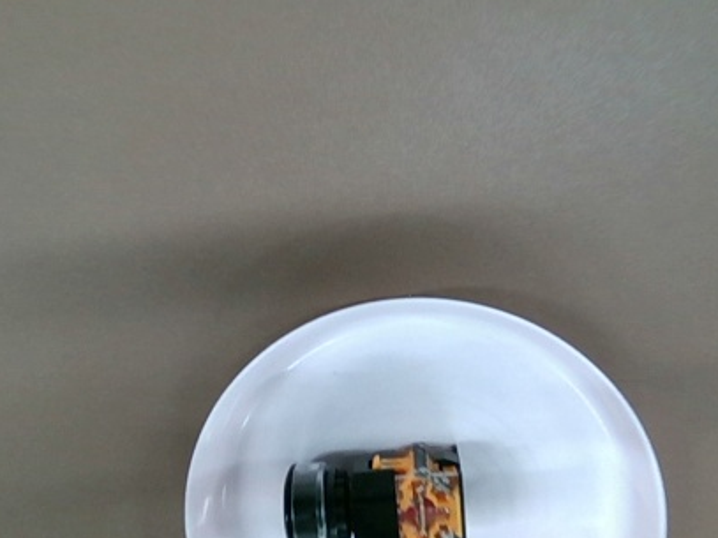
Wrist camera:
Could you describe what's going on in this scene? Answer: A round white plate sits on a plain brownish-grey surface, partly cut off by the bottom of the photo. On it is an object with a glossy black cylindrical part and a patterned orange and black part. The rest of the surface is empty apart from some soft shadows.
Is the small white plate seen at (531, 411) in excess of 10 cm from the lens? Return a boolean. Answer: True
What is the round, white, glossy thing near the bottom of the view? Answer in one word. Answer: Plate
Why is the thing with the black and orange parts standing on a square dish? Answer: The dish is round, not square.
